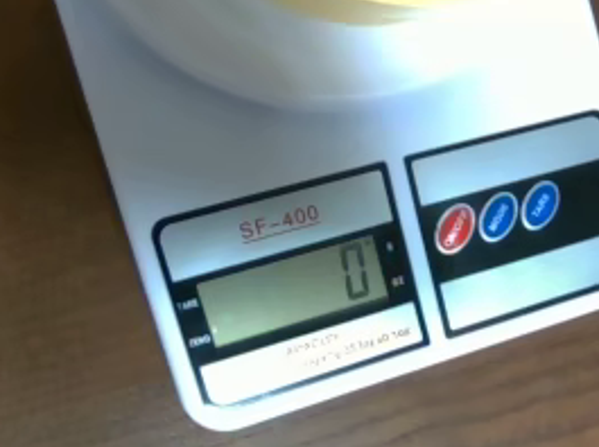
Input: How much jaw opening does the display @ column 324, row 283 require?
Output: Maybe 1.8 cm.
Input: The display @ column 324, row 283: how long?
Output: around 5.1 cm
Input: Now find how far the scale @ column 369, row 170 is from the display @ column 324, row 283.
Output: 3.5 cm
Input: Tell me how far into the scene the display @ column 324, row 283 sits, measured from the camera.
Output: Maybe 20.9 cm.
